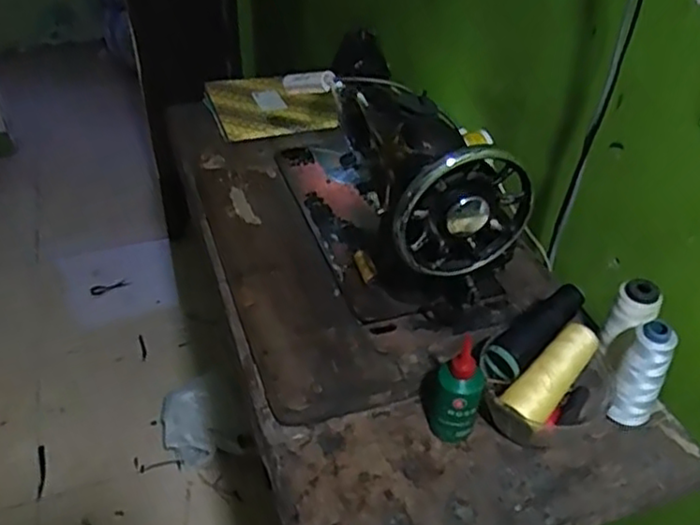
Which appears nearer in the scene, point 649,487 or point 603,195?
point 649,487

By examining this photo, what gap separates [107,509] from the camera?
1342 mm

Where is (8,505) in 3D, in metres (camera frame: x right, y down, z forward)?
(-0.665, 0.474, 1.338)

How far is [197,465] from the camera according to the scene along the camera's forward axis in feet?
4.575

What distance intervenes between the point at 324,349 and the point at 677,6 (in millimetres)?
461

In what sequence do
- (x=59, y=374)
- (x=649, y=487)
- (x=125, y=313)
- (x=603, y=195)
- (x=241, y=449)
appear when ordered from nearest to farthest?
(x=649, y=487) → (x=603, y=195) → (x=241, y=449) → (x=59, y=374) → (x=125, y=313)

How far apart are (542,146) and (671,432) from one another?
377mm

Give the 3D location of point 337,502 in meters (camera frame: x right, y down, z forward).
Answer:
(-0.010, 0.206, 0.590)

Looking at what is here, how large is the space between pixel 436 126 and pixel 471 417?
29.6 centimetres

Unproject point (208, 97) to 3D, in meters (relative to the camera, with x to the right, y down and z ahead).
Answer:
(-0.220, -0.257, 1.065)

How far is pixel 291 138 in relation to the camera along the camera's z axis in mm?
1000

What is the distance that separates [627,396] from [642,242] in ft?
0.599

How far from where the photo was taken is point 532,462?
24.58 inches

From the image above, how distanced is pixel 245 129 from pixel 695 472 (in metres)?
0.724

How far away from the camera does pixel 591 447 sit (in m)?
0.636

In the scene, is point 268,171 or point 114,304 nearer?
point 268,171

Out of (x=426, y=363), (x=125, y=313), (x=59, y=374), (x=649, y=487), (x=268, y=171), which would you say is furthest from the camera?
(x=125, y=313)

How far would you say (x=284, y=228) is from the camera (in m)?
0.847

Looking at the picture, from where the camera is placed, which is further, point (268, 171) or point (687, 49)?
point (268, 171)

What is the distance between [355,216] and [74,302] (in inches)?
48.63

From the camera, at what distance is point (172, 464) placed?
1410mm

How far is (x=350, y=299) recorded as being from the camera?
746 millimetres

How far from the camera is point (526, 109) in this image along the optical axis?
0.920 metres
